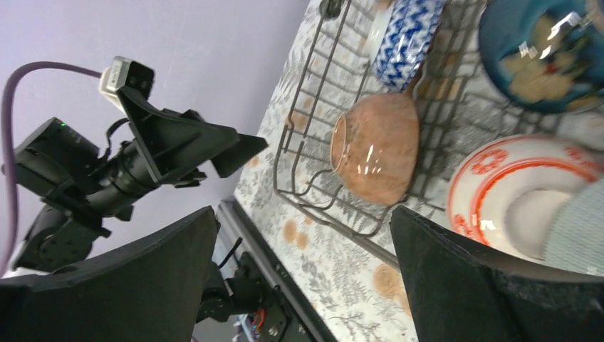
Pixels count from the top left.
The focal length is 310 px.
camera range to the brown bowl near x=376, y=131 ... 0.297 m
the brown bowl left-right relation to gripper ... right
